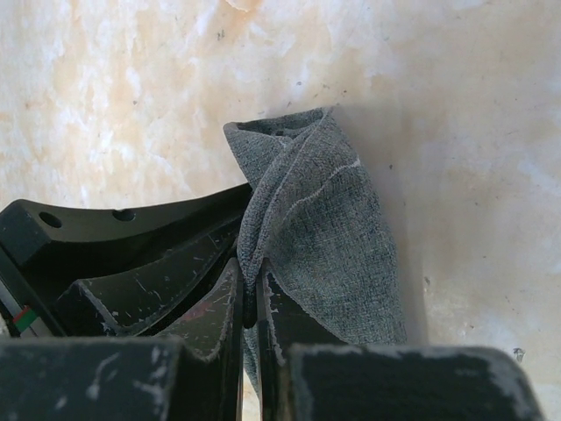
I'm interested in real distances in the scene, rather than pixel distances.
Query: How distant is the point at (1,218) from the point at (69,356)?
Result: 4.1 in.
Query: Checking: how far is the point at (50,36) from my camera right now?
Result: 14.1 in.
Query: The point at (1,218) or the point at (379,57), farther from camera?
Result: The point at (379,57).
